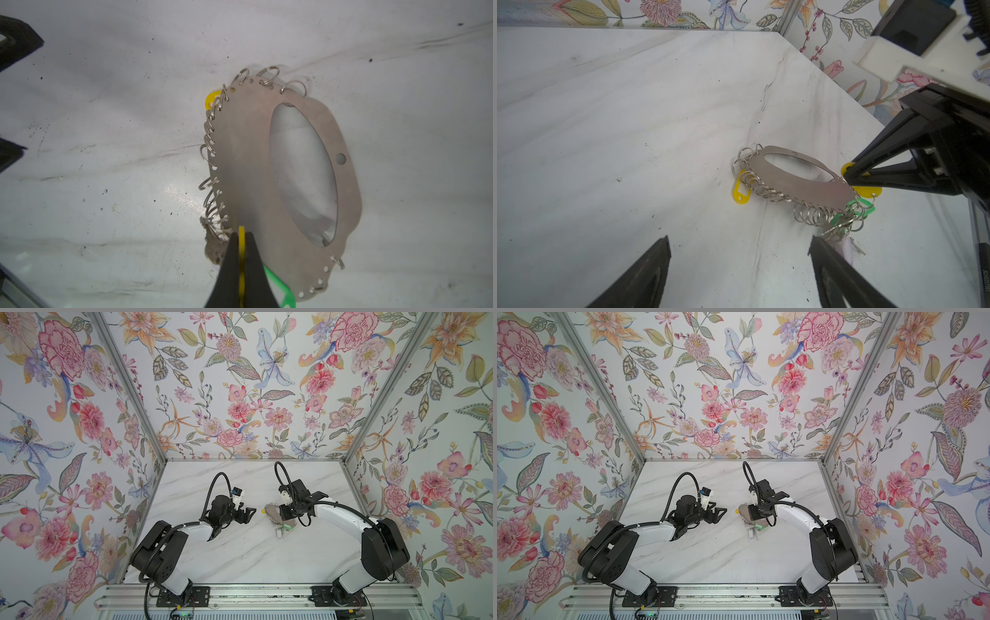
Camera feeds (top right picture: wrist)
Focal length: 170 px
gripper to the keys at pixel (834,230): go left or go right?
right
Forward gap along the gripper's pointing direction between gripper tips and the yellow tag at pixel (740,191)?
0.118m
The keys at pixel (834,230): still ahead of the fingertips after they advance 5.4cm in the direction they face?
yes
